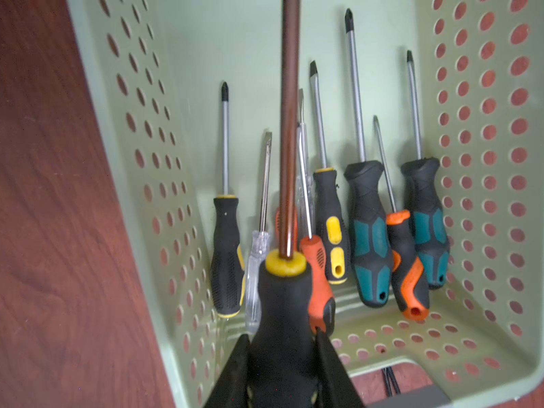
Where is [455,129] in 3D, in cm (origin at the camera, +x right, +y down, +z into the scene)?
(13.9, -5.3, 16.5)

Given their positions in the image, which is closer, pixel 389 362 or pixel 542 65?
pixel 542 65

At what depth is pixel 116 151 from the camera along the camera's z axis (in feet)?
0.312

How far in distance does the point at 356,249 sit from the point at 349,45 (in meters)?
0.146

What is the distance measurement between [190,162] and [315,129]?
100 mm

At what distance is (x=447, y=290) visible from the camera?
188mm

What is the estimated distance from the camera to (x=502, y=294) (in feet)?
0.491

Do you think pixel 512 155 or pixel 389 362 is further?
pixel 389 362

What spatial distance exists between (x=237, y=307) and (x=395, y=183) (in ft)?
0.528

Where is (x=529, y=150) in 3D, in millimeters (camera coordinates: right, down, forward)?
(149, -29, 123)

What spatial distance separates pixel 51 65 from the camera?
170 millimetres

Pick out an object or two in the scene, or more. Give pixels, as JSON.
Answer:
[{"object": "brown shaft", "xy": [289, 156]}]

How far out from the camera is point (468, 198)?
166mm

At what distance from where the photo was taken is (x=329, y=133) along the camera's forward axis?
184 mm

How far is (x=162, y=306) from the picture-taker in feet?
0.355

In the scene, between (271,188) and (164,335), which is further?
(271,188)

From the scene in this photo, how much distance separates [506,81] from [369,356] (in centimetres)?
18.8

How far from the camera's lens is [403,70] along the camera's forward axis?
0.181 meters
